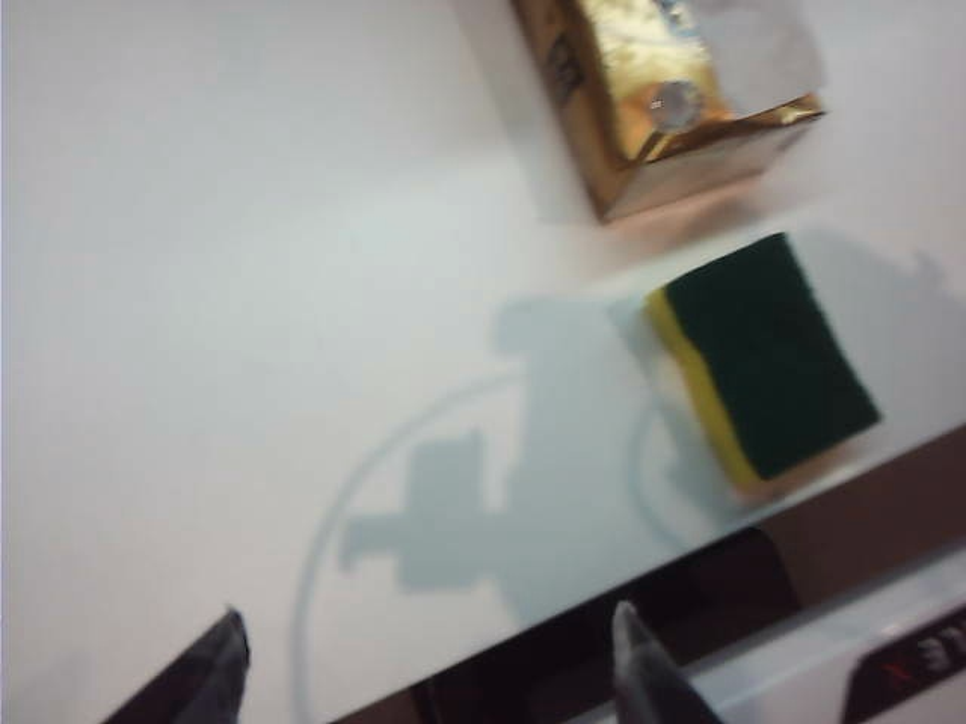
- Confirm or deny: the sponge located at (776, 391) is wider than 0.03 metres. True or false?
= true
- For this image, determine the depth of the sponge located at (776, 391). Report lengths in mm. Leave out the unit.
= 316
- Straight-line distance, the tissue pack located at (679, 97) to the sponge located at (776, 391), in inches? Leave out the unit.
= 5.4
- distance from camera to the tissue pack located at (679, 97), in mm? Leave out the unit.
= 296
